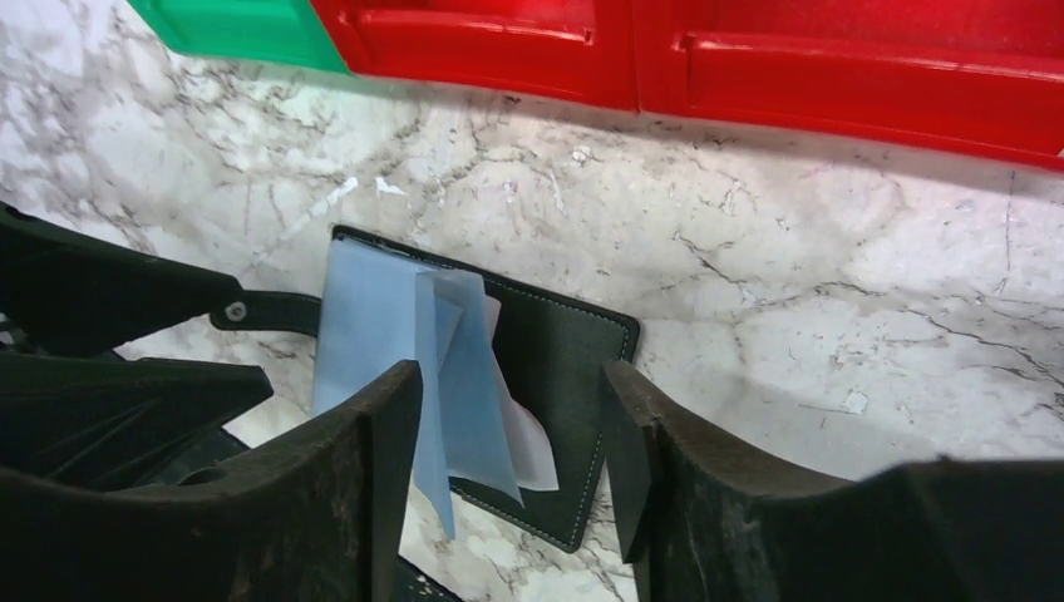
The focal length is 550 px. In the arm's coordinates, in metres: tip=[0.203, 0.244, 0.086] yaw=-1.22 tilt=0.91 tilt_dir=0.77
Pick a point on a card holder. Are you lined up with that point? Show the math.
Card holder: pixel (560, 335)
Spot straight below the gripper: (601, 339)
Offset right in the picture ≈ -0.018 m
Offset up in the picture ≈ 0.000 m
Picture right, in the arm's axes = (cos(yaw), sin(yaw)) = (cos(-1.22), sin(-1.22)) = (0.344, -0.939)
Picture up, in the arm's axes = (-sin(yaw), cos(yaw)) = (0.939, 0.344)
Move = offset right × picture right + offset up × picture up = -0.018 × (0.344, -0.939) + 0.000 × (0.939, 0.344) = (-0.006, 0.017) m
New position = tip + move = (0.203, 0.244) + (-0.006, 0.017) = (0.197, 0.261) m
Distance to move = √((-0.006)² + 0.017²) = 0.018 m
Lined up (within 0.02 m)? 0.018 < 0.02, so yes
